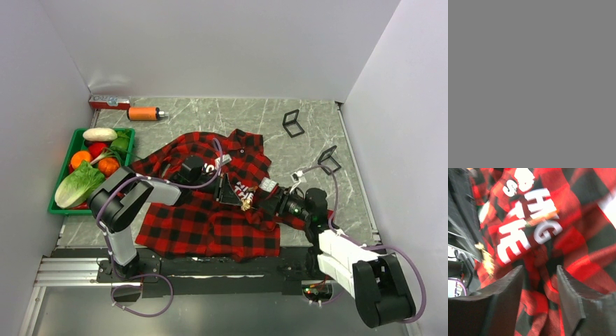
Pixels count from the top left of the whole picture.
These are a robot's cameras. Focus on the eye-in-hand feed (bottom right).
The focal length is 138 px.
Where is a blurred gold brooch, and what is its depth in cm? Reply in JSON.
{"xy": [485, 258], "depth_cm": 17.4}
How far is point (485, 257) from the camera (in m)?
0.175
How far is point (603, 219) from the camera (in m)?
0.168
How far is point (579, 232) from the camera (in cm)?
19.3
